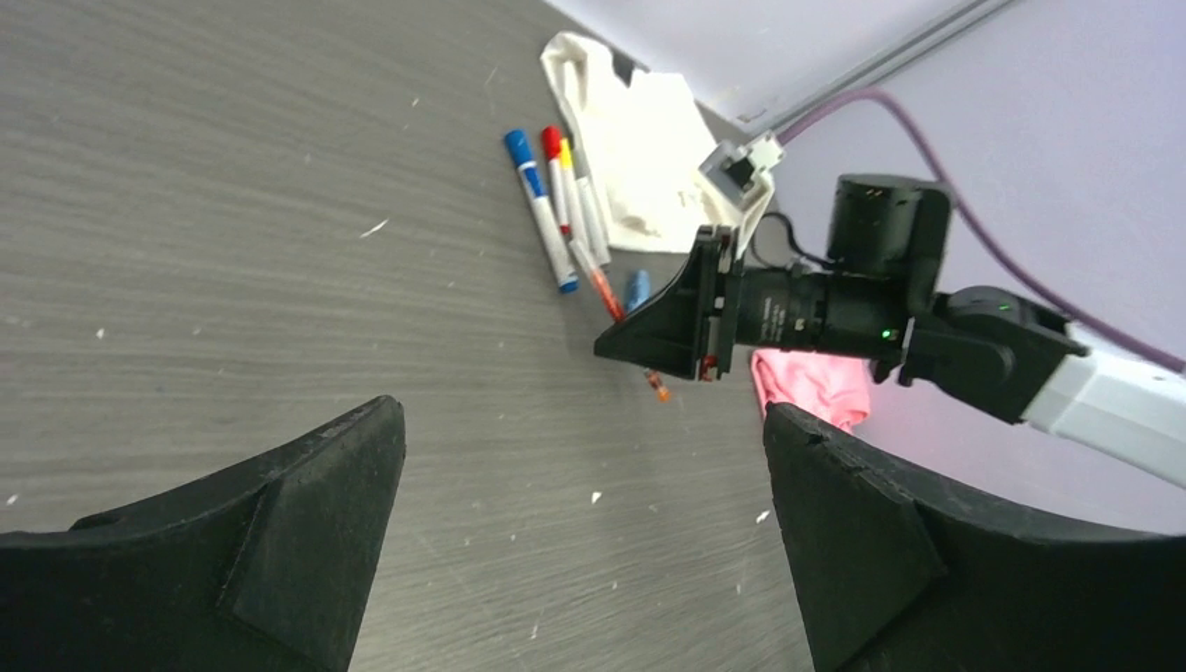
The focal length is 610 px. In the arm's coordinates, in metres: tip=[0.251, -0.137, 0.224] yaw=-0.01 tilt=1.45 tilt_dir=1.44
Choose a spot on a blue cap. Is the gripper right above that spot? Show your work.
Blue cap: at (516, 139)
Spot straight below the gripper: (266, 545)
Error right in the image ≈ 0.104 m
Error up in the image ≈ 0.338 m
Image right, in the arm's axes = (cos(yaw), sin(yaw)) = (cos(-0.01), sin(-0.01)) = (1.000, -0.010)
Image up, in the arm's axes = (-sin(yaw), cos(yaw)) = (0.010, 1.000)
Move = error right · image right + error up · image up = 0.104 · (1.000, -0.010) + 0.338 · (0.010, 1.000) = (0.107, 0.337) m
Goal = tip + move = (0.251, -0.137) + (0.107, 0.337) = (0.358, 0.200) m
Distance to move = √(0.107² + 0.337²) = 0.354 m
Lined up (within 0.02 m)? 0.354 ≥ 0.02, so no
